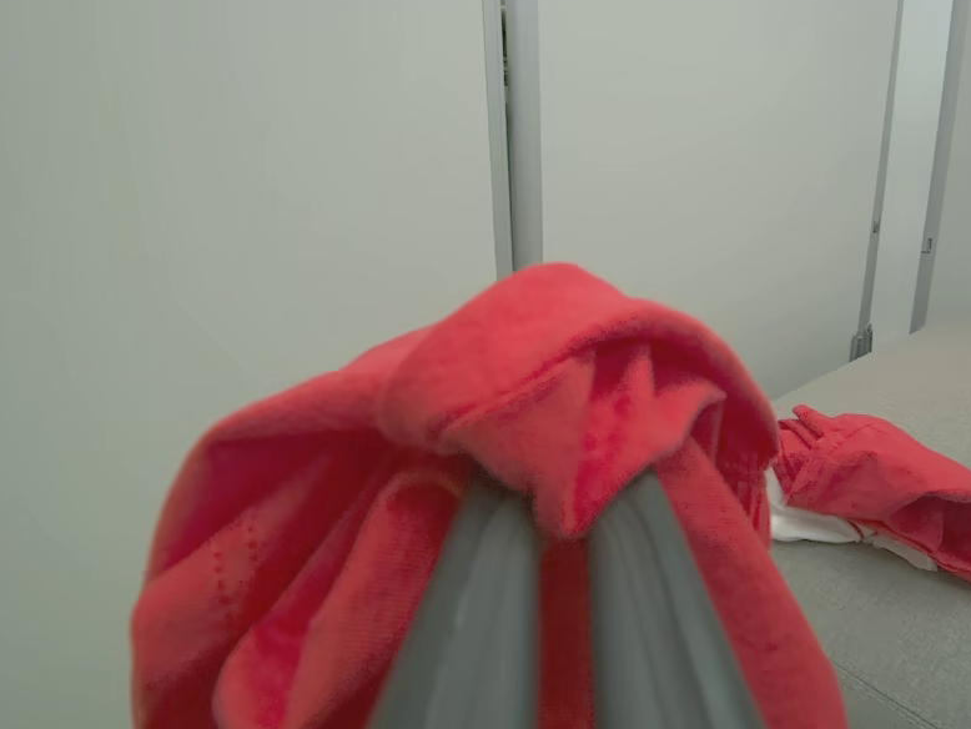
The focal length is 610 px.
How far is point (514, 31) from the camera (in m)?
0.700
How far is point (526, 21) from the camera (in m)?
0.705
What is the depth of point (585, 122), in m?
0.797
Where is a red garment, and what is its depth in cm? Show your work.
Location: (863, 476)
Opposite edges: (885, 532), (922, 446)
Apparent size = √((922 - 885)² + (532 - 446)²) = 94 px
Real size ≈ 7.2 cm
Distance = focal length × real size / apparent size = 610 × 7.2 / 94 = 46.7 cm
